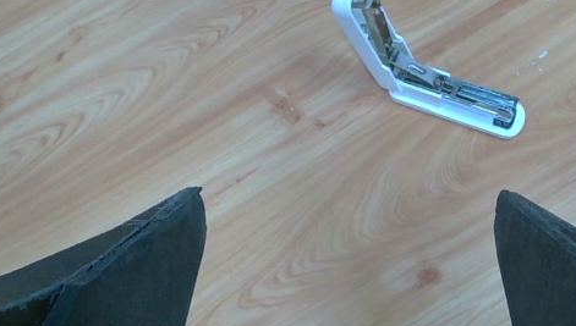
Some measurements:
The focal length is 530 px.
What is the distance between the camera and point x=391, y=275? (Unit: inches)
Depth: 14.5 inches.
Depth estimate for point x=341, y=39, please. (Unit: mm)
It's roughly 435 millimeters from the lens.
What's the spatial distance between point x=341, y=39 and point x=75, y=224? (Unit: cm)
I get 25.5 centimeters.
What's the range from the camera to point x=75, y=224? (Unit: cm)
Roughly 43.0 centimeters.
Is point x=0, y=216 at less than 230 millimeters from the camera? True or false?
False
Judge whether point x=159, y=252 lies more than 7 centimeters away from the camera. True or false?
True
